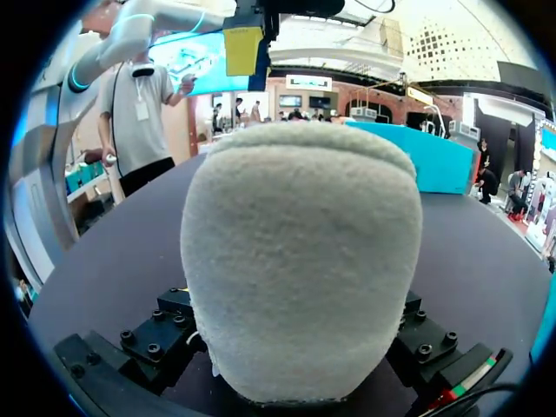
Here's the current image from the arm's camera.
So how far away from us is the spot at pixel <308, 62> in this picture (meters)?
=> ~4.469 m
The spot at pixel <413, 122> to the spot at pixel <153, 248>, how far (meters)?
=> ~6.263 m
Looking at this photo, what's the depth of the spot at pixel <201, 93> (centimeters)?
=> ~107.3 cm
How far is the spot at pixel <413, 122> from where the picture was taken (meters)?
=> ~4.160 m
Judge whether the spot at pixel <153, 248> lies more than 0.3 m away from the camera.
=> nope
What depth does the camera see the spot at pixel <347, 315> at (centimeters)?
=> ~3.8 cm
